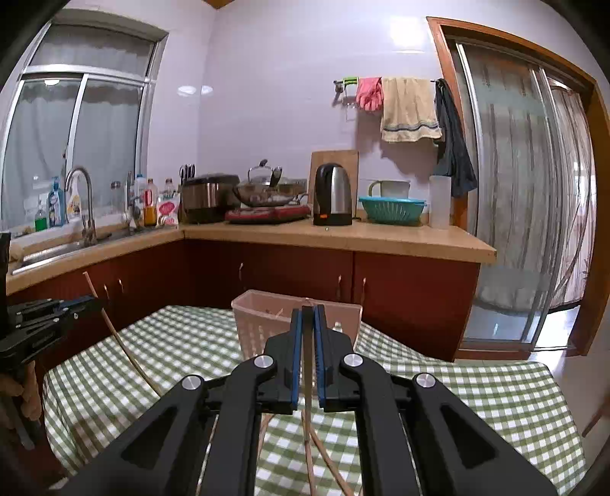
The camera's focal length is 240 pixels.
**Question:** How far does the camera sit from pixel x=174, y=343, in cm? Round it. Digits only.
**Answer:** 45

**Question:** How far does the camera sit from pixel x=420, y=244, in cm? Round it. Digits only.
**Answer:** 56

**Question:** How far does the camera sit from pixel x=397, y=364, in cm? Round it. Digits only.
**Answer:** 39

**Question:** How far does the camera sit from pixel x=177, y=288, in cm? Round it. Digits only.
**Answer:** 91

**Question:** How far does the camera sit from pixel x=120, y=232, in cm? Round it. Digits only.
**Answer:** 92

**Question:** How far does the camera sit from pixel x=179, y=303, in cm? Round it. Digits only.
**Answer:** 92

